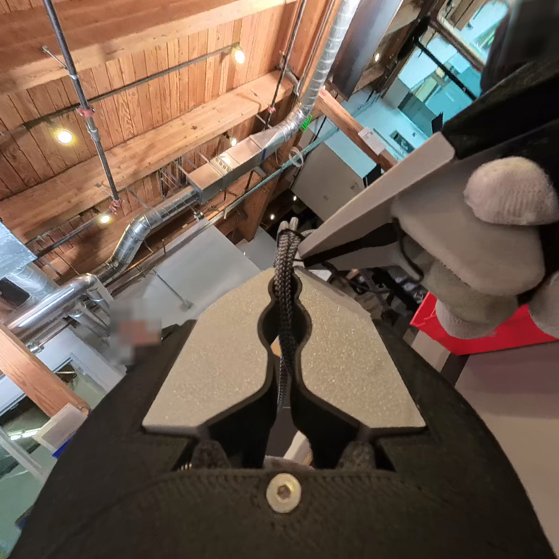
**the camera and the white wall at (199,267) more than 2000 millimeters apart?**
yes

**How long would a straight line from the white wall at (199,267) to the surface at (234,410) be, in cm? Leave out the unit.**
508

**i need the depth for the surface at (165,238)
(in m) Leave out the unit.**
4.21

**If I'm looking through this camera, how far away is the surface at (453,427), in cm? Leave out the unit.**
6

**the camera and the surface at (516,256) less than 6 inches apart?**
yes

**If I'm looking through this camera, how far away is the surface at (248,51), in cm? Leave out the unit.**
374

